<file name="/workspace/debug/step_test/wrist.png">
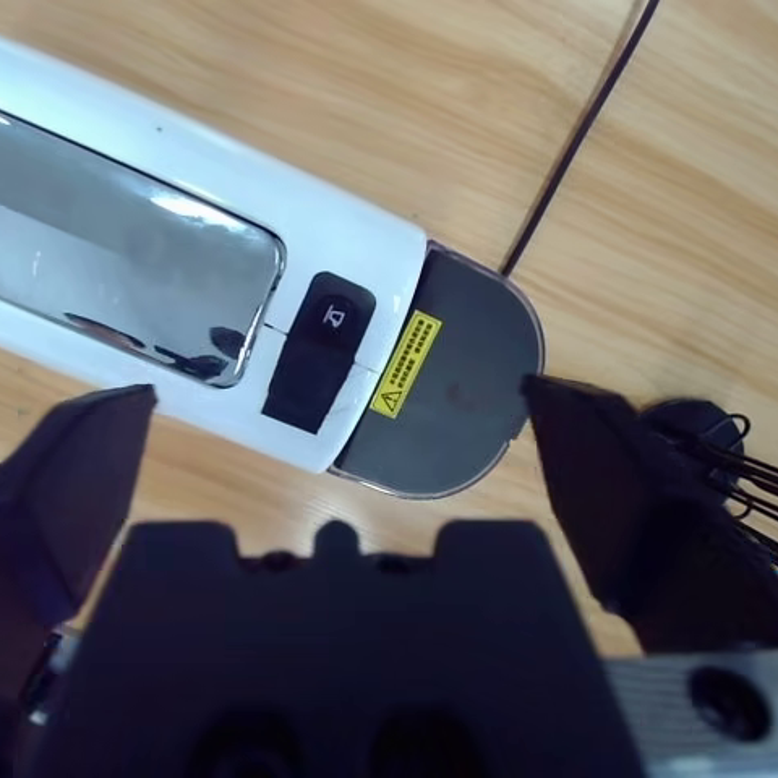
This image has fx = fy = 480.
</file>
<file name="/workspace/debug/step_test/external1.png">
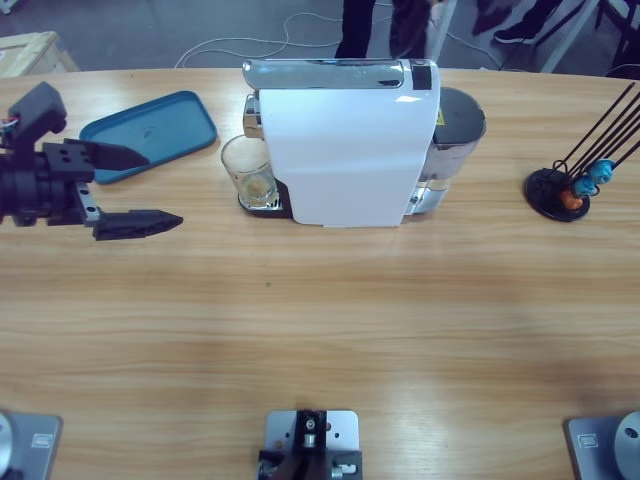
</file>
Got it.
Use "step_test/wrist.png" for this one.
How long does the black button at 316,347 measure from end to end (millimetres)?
48mm end to end.
